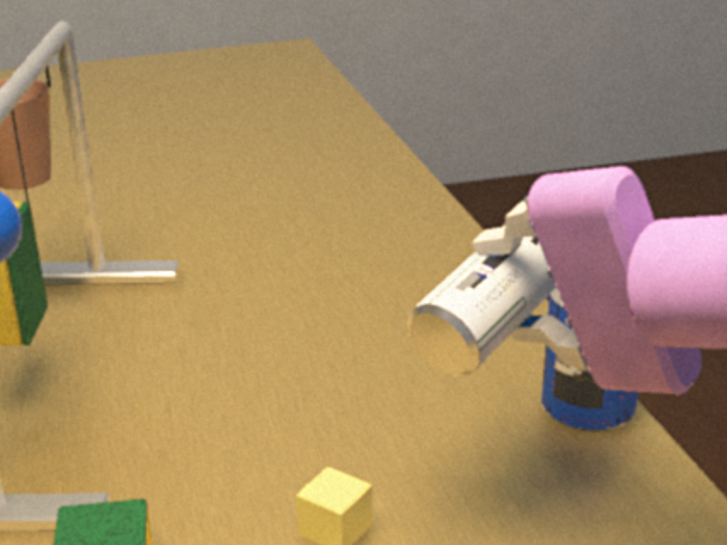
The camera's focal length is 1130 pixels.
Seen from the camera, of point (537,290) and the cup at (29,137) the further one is the cup at (29,137).
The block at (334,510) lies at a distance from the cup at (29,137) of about 43 centimetres.
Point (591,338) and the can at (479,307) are 7 centimetres apart.
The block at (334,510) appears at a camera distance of 75 centimetres.
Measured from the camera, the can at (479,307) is 68 centimetres away.
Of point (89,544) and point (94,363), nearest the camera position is point (89,544).
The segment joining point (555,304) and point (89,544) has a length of 38 centimetres.
